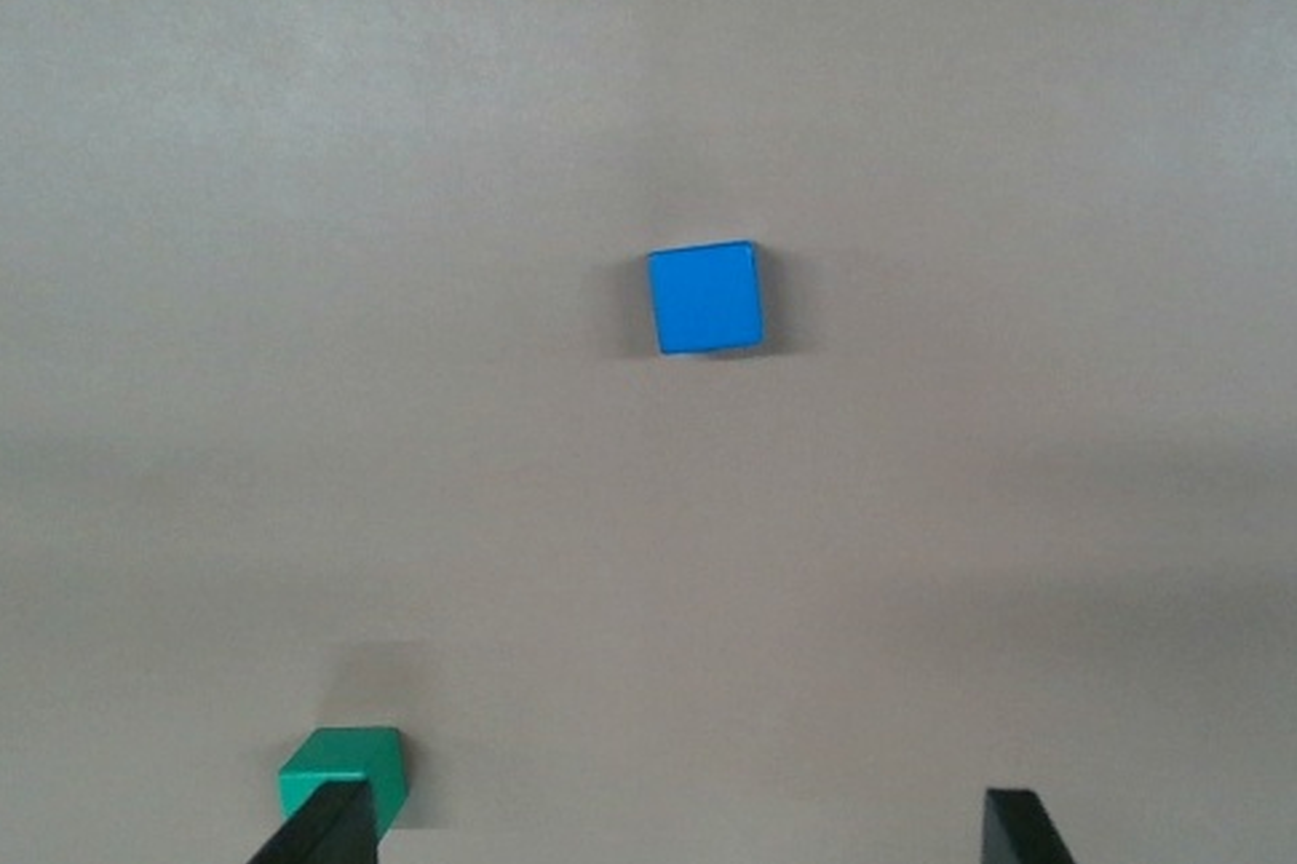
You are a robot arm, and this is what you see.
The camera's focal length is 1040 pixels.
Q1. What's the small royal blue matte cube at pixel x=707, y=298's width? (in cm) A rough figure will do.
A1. 5 centimeters.

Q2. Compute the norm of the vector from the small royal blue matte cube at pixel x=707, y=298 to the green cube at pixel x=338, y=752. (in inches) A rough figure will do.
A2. 13 inches.

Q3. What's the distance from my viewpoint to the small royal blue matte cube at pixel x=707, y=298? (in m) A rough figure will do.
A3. 0.49 meters.

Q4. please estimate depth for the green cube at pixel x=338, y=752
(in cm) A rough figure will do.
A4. 57 centimeters.

